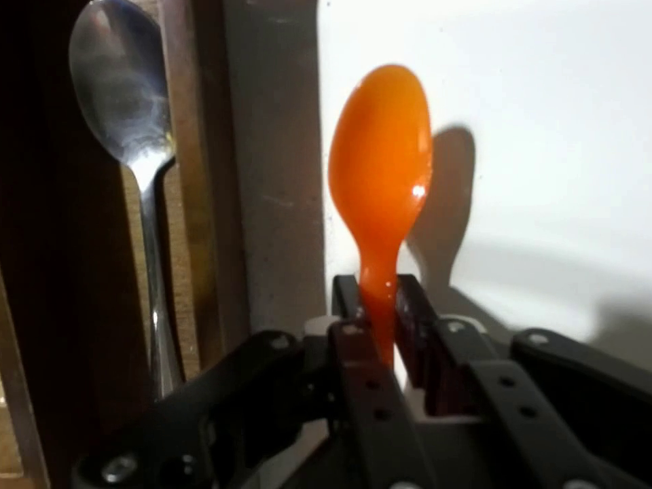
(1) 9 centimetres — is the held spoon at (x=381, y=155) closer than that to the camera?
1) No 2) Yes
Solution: 1
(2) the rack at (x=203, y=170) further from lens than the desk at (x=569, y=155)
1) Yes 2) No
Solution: 2
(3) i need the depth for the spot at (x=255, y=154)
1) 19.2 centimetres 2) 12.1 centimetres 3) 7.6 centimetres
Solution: 1
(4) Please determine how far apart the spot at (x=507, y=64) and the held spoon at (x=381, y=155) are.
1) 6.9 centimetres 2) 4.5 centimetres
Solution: 1
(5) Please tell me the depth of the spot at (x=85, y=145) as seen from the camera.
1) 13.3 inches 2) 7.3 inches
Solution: 2
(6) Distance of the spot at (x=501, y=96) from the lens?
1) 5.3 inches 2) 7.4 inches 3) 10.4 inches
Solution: 2
